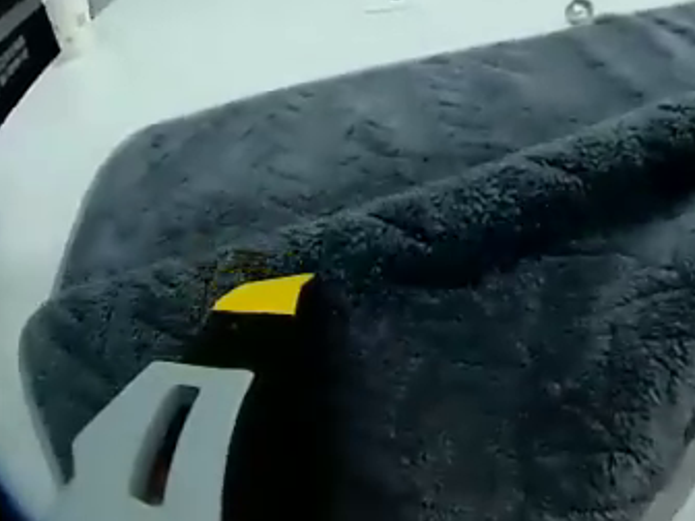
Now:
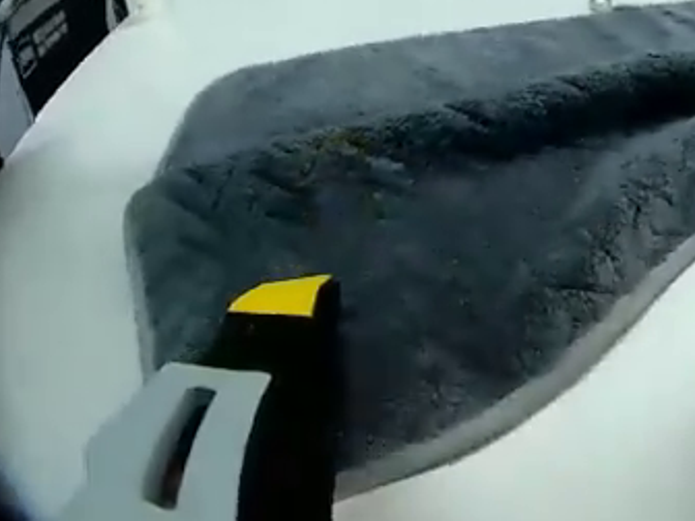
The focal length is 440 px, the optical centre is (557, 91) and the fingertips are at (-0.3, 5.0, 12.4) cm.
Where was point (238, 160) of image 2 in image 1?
[117, 297]
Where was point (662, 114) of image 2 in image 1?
[687, 191]
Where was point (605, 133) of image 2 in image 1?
[608, 230]
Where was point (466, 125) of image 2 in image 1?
[402, 243]
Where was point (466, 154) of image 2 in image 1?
[408, 284]
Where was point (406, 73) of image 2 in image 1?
[338, 133]
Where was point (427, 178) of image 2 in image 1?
[356, 325]
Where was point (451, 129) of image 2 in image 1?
[382, 250]
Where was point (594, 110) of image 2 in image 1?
[590, 199]
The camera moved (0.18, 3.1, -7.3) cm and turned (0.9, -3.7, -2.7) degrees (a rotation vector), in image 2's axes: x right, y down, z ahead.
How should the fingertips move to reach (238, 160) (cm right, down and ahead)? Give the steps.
In image 1: (117, 297)
Lens distortion: too large to triangulate
Estimated depth ≈ 16.2 cm
Right of the camera ≈ -14.7 cm
Down from the camera ≈ 3.2 cm
Offset = (right, down, depth) - fingertips = (-14.7, 3.2, 16.2) - (-0.3, 5.0, 12.4) = (-14.4, -1.8, 3.8) cm
Would the fingertips close on that exact spot? no
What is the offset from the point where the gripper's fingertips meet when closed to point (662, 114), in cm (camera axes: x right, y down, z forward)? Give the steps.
In image 1: (687, 191)
Lens distortion: small
Corrected for the turn = (687, 191) rotated by (-0.9, 3.7, 2.7) degrees = (714, 207)
Disparity in y = 207 - 114 = 93 px
Pixels from centre = 207 - 91 = 116 px
Depth = (focal length · move down - pixels from centre · move ahead) / disparity = (440 · 3.1 - 116 · (-7.3)) / 93 = (1364 - (-846.8)) / 93 = 2210.8 / 93 = 23.8 cm
Right of the camera = (x - centre x) · depth / focal length = (662 - 557) · 23.8 / 440 = 5.7 cm
Down from the camera = (y - centre y) · depth / focal length = (114 - 91) · 23.8 / 440 = 1.2 cm
Offset = (right, down, depth) - fingertips = (5.7, 1.2, 23.8) - (-0.3, 5.0, 12.4) = (6.0, -3.8, 11.4) cm
Would the fingertips close on that exact spot? no
